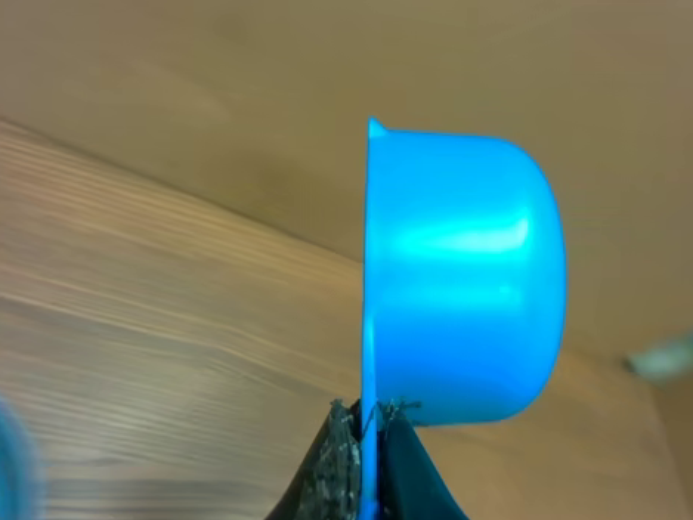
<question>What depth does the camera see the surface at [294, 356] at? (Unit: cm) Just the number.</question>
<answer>44.9</answer>
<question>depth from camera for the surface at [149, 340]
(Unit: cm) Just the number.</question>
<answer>39.8</answer>
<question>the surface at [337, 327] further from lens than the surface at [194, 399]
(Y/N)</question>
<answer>Y</answer>
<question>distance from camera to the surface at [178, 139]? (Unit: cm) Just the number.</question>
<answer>44.7</answer>
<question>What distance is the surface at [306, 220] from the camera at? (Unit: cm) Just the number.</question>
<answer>51.6</answer>
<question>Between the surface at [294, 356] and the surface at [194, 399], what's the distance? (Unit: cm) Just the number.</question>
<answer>9.7</answer>
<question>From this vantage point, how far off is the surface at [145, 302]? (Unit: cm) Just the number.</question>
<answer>41.3</answer>
